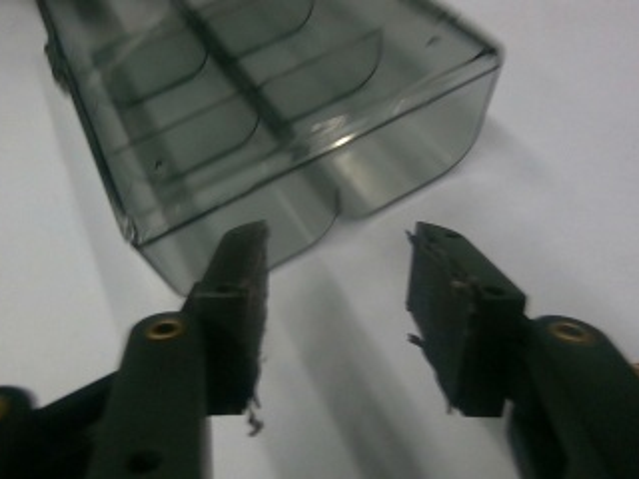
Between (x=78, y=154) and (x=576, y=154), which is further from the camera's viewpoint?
(x=78, y=154)

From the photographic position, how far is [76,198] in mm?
181

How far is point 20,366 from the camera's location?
142 mm

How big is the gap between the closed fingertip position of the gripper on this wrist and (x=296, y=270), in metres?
0.043

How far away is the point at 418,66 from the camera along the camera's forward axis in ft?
0.555

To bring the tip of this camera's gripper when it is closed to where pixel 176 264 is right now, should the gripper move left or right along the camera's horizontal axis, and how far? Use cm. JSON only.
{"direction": "left", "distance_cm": 4.4}

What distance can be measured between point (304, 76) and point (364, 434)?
0.159 metres

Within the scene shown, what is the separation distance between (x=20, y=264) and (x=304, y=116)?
0.132m

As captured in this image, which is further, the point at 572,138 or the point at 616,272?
the point at 572,138

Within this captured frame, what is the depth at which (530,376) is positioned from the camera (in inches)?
2.67

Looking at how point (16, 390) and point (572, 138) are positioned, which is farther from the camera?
point (572, 138)

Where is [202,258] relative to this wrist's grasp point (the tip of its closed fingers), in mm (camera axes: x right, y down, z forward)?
(-36, -1, 10)

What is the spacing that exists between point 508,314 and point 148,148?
16.7cm

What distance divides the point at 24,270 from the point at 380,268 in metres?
0.137

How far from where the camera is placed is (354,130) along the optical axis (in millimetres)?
125

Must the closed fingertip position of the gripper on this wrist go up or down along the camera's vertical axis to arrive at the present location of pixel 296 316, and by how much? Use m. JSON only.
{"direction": "down", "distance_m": 0.019}

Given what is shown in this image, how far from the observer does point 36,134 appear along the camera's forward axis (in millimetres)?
206

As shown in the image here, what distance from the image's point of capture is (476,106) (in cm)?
14.6

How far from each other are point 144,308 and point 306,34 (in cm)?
16.1

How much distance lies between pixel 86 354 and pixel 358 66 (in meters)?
0.166

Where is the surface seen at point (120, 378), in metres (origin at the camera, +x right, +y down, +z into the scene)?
(-0.028, 0.019, 0.059)

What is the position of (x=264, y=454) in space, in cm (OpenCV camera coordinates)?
(-1.6, 6.1, 12.3)

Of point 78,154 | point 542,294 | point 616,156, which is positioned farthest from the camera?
point 78,154

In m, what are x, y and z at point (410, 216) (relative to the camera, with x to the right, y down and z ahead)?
(0.033, -0.008, 0.162)

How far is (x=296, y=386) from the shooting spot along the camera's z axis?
132 millimetres

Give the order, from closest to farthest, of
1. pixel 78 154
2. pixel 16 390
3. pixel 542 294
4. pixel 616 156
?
pixel 16 390 → pixel 542 294 → pixel 616 156 → pixel 78 154

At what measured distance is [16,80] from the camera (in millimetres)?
231
